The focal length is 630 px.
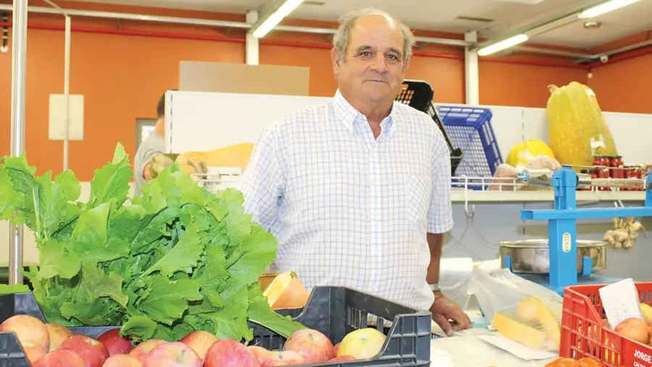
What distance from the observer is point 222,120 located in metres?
3.10

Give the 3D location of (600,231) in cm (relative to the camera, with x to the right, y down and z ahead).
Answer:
(173, 30, 393)

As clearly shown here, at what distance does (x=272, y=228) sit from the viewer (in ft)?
6.50

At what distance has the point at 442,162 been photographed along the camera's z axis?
84.4 inches

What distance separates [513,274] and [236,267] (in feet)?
4.74

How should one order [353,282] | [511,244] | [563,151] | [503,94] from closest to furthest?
[353,282]
[511,244]
[563,151]
[503,94]

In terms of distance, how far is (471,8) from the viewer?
29.7 ft

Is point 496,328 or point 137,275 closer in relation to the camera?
point 137,275

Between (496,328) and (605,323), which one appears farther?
(496,328)

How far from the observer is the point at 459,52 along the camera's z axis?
10602 millimetres

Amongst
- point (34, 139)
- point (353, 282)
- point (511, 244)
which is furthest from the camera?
point (34, 139)

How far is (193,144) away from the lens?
10.1 feet

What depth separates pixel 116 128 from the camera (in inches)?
342

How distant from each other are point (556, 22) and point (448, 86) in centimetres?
222

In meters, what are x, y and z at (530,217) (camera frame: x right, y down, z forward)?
(0.65, 0.11, 1.98)

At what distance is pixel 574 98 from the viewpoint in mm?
3488

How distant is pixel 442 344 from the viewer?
1.82m

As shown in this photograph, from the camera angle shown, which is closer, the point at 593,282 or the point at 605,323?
the point at 605,323

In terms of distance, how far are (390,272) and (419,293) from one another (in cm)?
15

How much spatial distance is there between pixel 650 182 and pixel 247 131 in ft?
6.03

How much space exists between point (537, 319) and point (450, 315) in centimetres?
31

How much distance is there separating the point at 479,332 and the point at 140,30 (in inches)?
312

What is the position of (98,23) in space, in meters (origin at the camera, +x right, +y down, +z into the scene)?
(-3.17, -2.23, 8.72)
